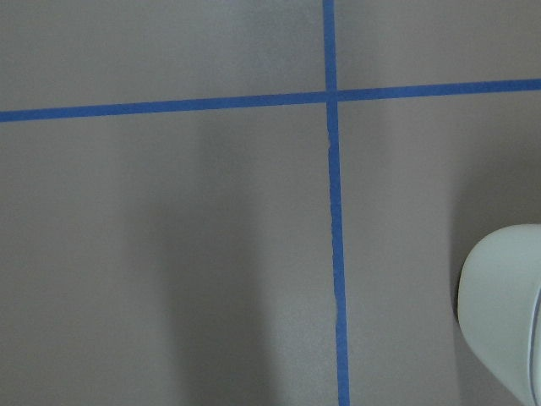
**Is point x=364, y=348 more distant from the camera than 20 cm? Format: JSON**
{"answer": true}

